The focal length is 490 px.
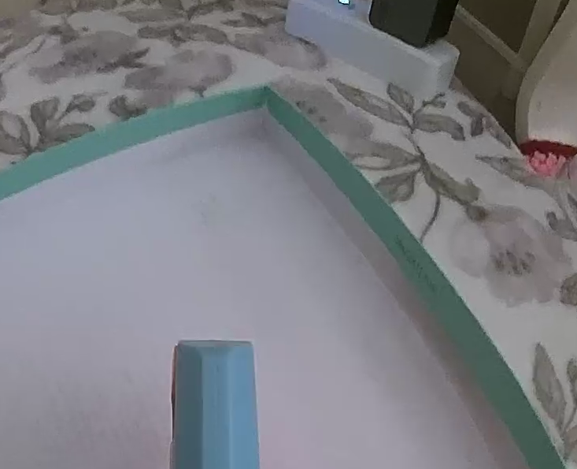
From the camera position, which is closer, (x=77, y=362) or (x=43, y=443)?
(x=43, y=443)

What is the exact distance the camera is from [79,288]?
181 millimetres

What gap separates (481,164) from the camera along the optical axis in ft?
0.876

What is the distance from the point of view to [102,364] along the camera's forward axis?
16.2 centimetres

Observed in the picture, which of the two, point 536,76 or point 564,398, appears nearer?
point 564,398

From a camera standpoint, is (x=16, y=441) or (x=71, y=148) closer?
(x=16, y=441)

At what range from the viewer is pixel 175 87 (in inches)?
10.95

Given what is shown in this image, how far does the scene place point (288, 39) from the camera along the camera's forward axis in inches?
13.04

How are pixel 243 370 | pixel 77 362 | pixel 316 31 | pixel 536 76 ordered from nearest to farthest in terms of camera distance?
pixel 243 370 < pixel 77 362 < pixel 536 76 < pixel 316 31

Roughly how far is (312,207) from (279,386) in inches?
3.45

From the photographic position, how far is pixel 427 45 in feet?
0.959

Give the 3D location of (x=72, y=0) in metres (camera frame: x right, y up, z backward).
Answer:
(-0.177, 0.227, -0.376)

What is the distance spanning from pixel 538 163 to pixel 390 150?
11.4cm

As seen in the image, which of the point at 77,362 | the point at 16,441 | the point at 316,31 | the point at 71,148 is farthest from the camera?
the point at 316,31

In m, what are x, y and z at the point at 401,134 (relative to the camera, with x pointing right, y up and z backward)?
(0.065, 0.060, -0.271)

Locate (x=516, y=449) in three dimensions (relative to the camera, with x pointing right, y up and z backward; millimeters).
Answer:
(85, -69, -148)

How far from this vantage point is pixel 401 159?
256mm

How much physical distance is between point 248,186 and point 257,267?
0.152 feet

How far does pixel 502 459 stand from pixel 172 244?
0.513 ft

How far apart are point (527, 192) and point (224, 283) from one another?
0.185 meters

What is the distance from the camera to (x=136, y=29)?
330mm

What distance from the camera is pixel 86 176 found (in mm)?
210

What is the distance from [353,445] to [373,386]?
24 mm
